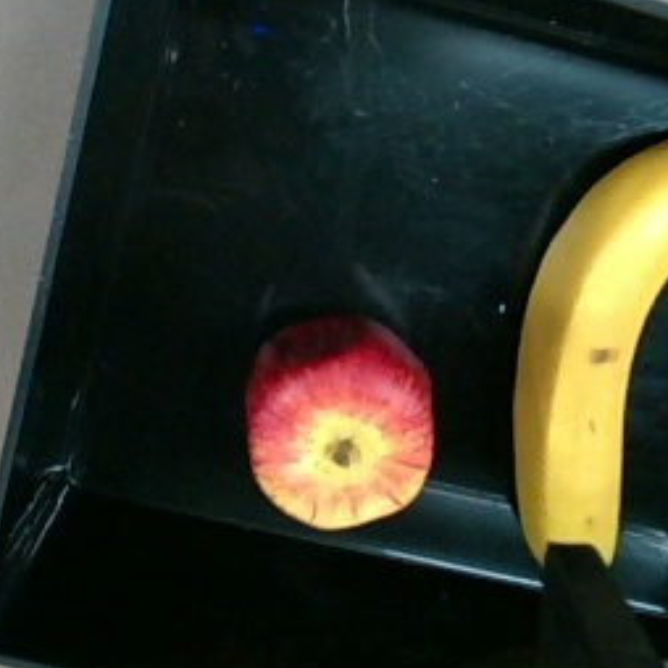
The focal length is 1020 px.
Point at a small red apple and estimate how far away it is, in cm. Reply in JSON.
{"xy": [335, 395], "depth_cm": 33.4}
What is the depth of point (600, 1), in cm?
28.5
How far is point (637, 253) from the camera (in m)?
0.35
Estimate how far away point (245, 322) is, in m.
0.40
